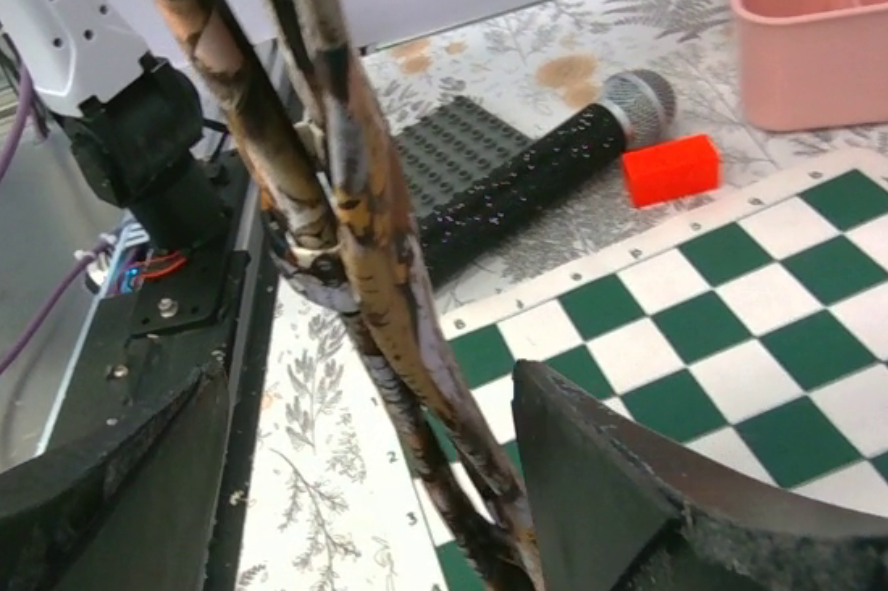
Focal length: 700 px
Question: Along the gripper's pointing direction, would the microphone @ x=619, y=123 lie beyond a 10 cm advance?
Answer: Yes.

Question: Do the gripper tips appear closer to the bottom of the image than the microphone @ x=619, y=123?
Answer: Yes.

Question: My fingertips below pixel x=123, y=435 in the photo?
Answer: No.

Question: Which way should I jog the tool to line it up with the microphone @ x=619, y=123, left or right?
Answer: right

